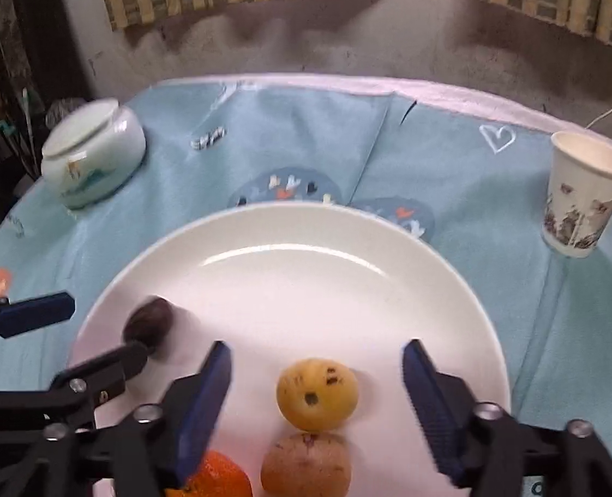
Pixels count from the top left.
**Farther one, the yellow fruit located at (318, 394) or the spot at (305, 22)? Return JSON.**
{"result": "spot at (305, 22)"}

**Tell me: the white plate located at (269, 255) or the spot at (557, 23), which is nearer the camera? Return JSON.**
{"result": "white plate located at (269, 255)"}

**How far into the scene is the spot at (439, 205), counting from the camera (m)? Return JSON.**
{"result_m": 0.252}

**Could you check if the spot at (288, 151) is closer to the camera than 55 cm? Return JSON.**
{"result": true}

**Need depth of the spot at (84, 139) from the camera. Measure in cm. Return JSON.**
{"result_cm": 28.2}

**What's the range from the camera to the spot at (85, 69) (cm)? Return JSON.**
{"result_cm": 111.5}

